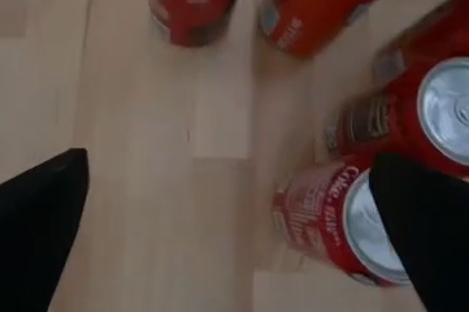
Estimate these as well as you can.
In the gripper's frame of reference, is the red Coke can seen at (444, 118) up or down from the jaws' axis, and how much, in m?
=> Down by 0.025 meters.
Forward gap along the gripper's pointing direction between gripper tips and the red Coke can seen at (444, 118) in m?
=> 0.095 meters.
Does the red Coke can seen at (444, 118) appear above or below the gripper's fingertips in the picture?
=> Above.
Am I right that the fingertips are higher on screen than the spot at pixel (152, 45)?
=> No.
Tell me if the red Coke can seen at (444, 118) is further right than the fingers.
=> Yes.
